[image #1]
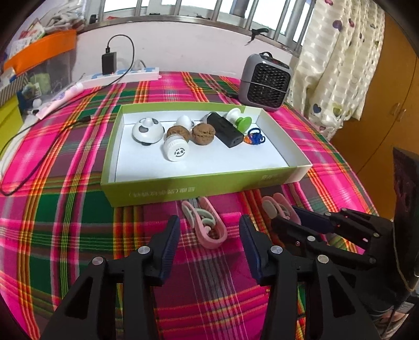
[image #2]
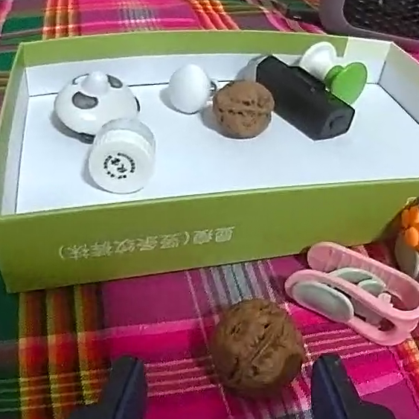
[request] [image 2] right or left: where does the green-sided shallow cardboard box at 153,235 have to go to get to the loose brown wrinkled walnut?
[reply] Right
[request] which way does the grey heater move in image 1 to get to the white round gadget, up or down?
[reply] Down
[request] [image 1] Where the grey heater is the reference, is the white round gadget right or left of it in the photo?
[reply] Left
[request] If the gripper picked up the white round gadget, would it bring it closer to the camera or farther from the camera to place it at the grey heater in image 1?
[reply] Farther
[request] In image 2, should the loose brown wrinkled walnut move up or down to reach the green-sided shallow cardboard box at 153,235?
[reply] Up
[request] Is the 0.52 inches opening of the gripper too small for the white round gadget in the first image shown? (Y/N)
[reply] Y
